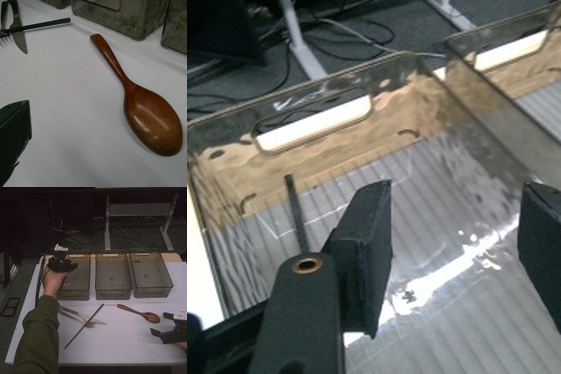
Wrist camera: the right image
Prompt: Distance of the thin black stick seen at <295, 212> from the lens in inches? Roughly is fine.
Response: 10 inches

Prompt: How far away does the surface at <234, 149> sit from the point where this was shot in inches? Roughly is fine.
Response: 9 inches

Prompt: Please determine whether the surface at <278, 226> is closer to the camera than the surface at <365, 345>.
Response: no

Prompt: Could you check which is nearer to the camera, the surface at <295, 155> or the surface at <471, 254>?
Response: the surface at <471, 254>

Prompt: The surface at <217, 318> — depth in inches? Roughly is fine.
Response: 9 inches

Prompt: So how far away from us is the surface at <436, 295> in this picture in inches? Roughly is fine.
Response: 8 inches

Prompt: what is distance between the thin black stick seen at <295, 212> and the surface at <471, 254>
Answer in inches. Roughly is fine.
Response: 5 inches

